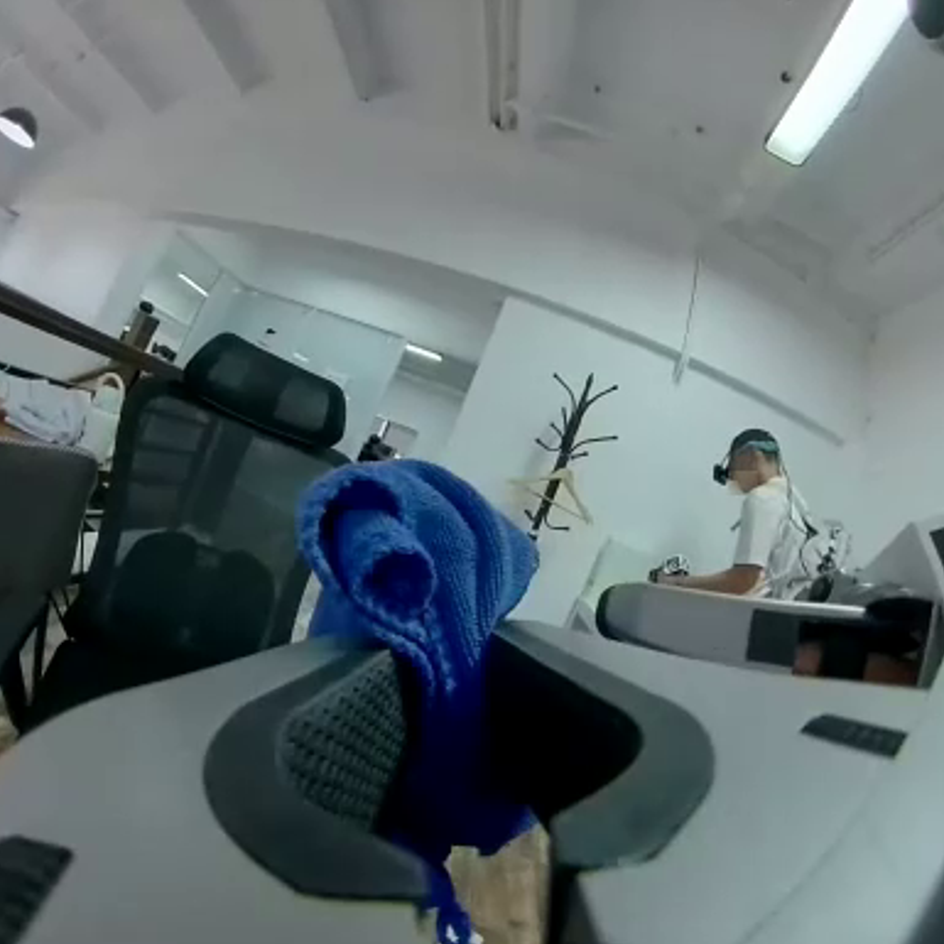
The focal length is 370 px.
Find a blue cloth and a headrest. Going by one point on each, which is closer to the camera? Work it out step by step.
Blue cloth: at (415, 562), depth ≈ 8.4 cm
Headrest: at (231, 373), depth ≈ 70.2 cm
Depths: 8.4 < 70.2
Closer to the camera: blue cloth
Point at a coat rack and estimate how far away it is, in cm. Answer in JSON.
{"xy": [567, 449], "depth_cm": 159.6}
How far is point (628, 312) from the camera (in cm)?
184.5
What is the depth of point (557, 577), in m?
1.741
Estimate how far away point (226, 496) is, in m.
0.705
